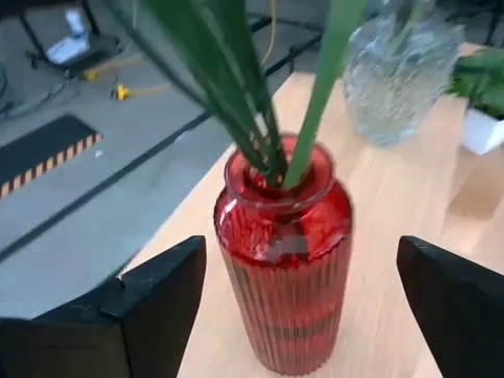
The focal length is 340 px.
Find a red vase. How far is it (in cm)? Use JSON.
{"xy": [282, 227], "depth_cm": 11.2}
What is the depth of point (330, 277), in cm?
12.6
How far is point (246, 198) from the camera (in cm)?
10.8
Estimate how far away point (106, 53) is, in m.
2.918
